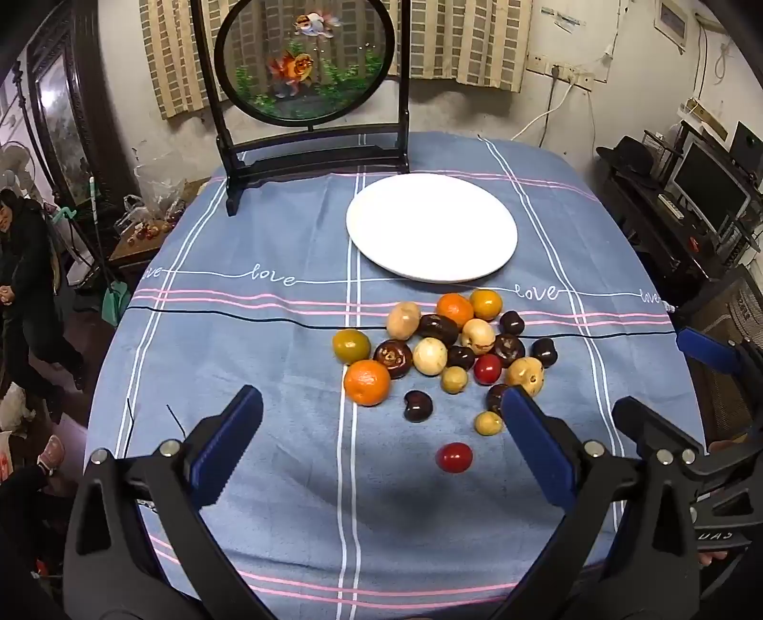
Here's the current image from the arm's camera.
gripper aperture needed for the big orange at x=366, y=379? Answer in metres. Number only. 0.04
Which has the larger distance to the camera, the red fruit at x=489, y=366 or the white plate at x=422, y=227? white plate
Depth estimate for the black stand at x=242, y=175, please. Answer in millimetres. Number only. 507
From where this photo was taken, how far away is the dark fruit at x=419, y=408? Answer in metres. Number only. 0.27
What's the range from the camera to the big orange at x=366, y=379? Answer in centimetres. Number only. 27
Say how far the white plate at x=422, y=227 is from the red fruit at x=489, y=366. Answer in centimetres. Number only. 25
